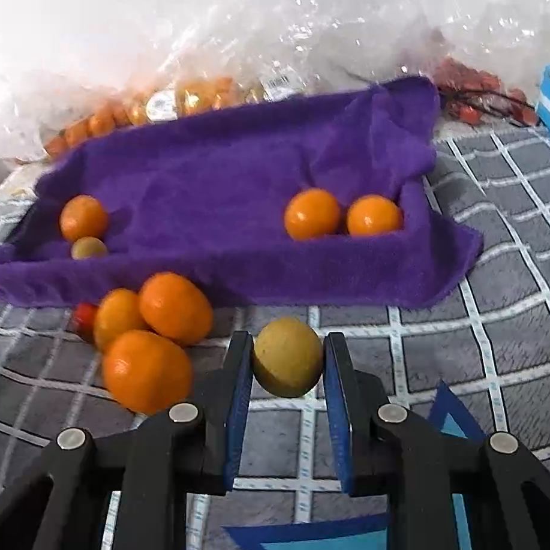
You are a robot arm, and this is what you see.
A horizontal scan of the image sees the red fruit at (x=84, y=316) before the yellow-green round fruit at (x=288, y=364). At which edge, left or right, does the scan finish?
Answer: right
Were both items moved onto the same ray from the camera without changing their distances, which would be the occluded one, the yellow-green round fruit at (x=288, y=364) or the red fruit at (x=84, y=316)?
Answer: the red fruit
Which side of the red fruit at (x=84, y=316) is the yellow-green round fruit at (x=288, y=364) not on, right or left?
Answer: left
